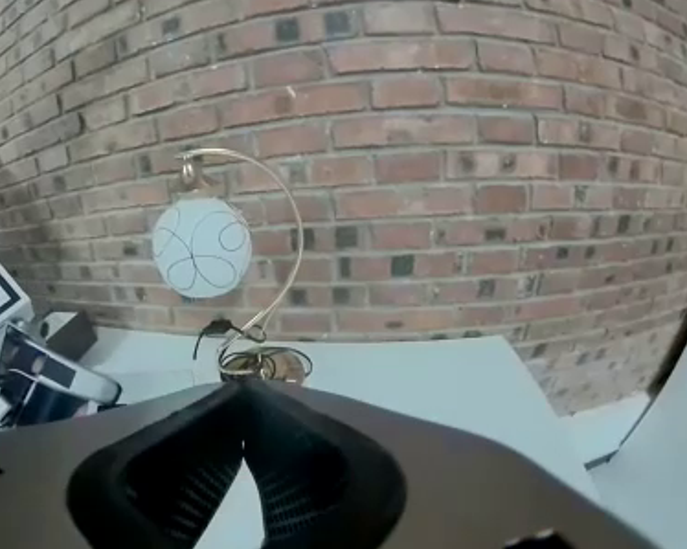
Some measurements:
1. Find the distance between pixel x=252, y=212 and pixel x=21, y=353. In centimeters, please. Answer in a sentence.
The direct distance between pixel x=252, y=212 and pixel x=21, y=353 works out to 39.8 cm.
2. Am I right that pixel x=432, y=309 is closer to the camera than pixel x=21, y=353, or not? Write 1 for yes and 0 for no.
0
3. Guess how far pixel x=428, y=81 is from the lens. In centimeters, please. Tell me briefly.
The z-distance from the camera to pixel x=428, y=81 is 39.3 cm.
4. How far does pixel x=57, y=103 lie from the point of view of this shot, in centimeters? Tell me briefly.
The image puts pixel x=57, y=103 at a depth of 30.5 cm.
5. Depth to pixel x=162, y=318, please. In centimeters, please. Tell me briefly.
Pixel x=162, y=318 is at a depth of 55.6 cm.
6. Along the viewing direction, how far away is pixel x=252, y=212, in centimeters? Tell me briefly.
The camera sees pixel x=252, y=212 at a depth of 46.3 cm.
